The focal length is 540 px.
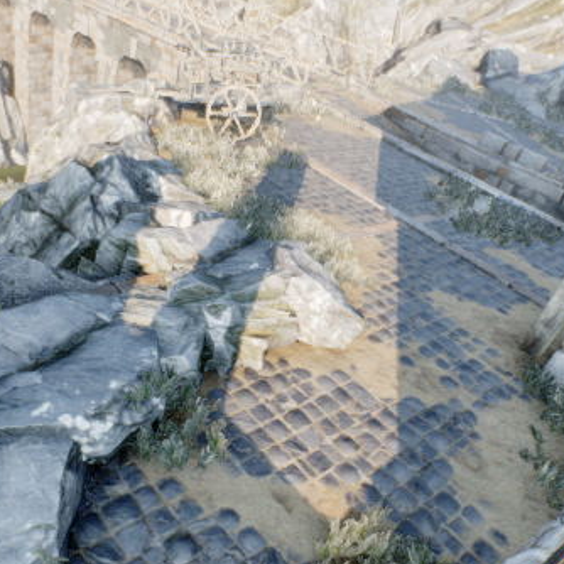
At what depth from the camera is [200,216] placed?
25.8 feet

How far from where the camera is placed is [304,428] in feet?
17.7

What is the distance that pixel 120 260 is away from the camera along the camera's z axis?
711 centimetres

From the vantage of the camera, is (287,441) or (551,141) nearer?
(287,441)

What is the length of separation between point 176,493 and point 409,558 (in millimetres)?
1977

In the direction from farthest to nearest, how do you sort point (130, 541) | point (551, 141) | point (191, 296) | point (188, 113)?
point (551, 141)
point (188, 113)
point (191, 296)
point (130, 541)

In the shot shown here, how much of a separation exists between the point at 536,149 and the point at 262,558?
19.6 meters

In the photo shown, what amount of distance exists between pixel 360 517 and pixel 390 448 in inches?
39.1

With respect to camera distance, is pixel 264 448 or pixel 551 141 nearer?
pixel 264 448

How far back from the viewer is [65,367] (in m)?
4.80

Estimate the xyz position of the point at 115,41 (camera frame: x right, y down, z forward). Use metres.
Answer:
(-6.58, -9.35, 21.59)

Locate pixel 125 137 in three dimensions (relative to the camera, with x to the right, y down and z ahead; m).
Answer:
(-2.77, -2.50, 9.57)

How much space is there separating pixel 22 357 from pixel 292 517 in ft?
9.29

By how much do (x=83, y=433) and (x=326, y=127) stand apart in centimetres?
1254

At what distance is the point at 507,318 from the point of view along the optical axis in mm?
8563

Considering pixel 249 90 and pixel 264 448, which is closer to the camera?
pixel 264 448

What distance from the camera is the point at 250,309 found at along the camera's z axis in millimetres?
6083

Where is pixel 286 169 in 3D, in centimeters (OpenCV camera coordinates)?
(6, -231, 1155)

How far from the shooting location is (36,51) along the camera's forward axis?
992 inches

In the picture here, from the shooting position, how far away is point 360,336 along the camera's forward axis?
277 inches

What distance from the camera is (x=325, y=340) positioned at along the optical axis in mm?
6617

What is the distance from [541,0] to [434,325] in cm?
3075

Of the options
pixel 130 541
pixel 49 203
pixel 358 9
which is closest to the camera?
pixel 130 541
